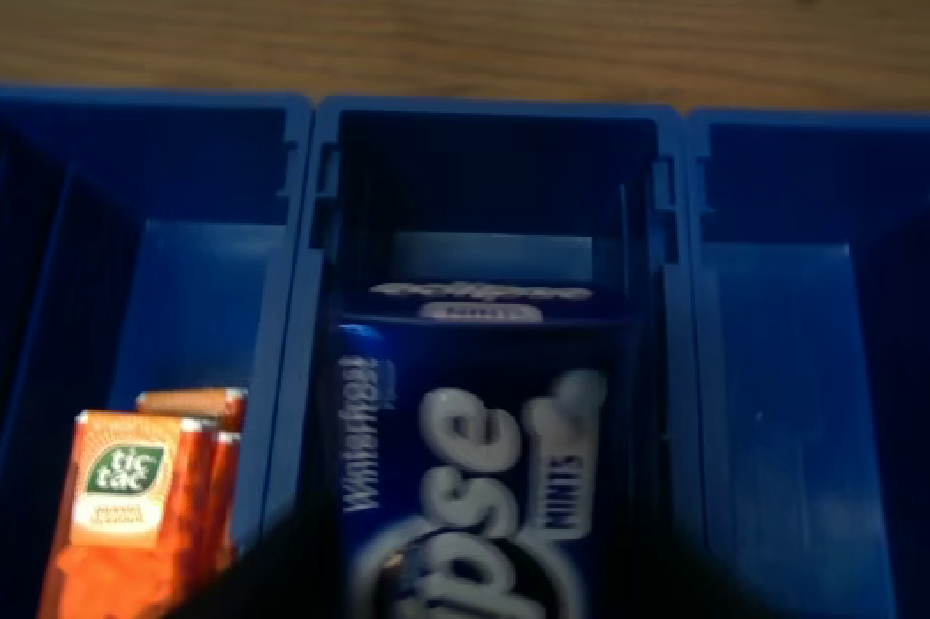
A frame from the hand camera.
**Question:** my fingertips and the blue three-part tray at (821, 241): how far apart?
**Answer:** roughly 188 mm

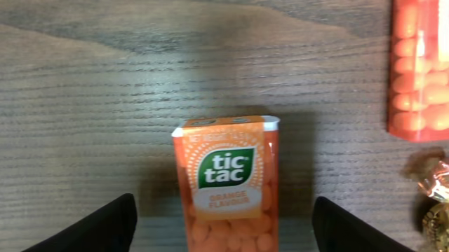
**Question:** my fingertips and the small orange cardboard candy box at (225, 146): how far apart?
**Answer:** roughly 33 mm

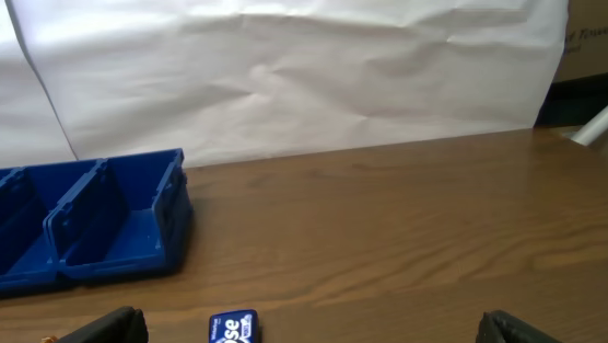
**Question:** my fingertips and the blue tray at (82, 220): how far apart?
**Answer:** roughly 364 mm

